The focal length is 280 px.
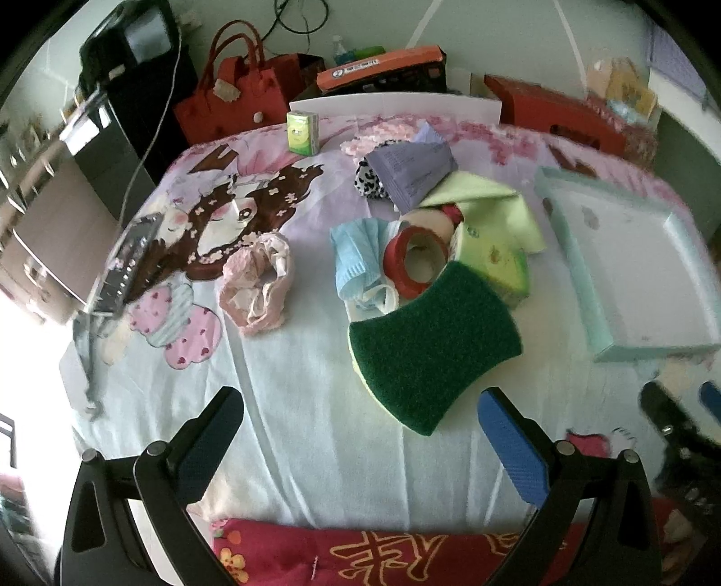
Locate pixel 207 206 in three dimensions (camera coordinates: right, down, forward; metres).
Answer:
(-0.199, -0.137, 0.308)

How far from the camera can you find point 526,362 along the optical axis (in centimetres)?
17.2

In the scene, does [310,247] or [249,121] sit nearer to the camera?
[310,247]

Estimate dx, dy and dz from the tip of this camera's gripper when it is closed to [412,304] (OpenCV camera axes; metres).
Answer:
(0.030, -0.038, 0.027)

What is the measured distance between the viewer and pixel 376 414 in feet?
0.55

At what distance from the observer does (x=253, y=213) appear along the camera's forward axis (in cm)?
28.4

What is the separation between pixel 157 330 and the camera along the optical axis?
22.4 centimetres

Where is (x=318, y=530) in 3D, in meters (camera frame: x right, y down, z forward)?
(-0.024, 0.133, 0.127)

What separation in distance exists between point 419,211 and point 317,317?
0.419ft

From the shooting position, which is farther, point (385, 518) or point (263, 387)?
point (263, 387)

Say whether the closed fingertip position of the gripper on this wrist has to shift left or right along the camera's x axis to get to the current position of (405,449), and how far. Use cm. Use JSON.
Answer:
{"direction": "right", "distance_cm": 2.9}

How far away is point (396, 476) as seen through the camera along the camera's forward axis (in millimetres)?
146

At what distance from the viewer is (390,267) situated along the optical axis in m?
0.19

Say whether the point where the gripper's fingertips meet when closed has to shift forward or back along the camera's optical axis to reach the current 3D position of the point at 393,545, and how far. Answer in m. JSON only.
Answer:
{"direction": "back", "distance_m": 0.021}

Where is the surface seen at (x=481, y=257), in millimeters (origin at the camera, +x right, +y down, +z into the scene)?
(87, -38, 182)

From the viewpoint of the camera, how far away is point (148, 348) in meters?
0.21

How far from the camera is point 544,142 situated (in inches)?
13.08

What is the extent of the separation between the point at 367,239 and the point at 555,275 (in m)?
0.17

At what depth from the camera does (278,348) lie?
7.91 inches

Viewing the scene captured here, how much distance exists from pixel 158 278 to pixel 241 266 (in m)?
0.16

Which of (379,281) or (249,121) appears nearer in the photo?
(379,281)

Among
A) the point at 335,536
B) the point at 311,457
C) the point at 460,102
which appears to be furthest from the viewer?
the point at 460,102

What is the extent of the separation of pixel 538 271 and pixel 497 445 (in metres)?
0.18

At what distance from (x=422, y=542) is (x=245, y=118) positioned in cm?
70.8

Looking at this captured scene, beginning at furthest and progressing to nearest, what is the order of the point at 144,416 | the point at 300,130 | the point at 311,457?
the point at 300,130
the point at 144,416
the point at 311,457

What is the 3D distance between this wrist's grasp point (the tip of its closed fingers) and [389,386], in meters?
0.02

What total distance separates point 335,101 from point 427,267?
418 mm
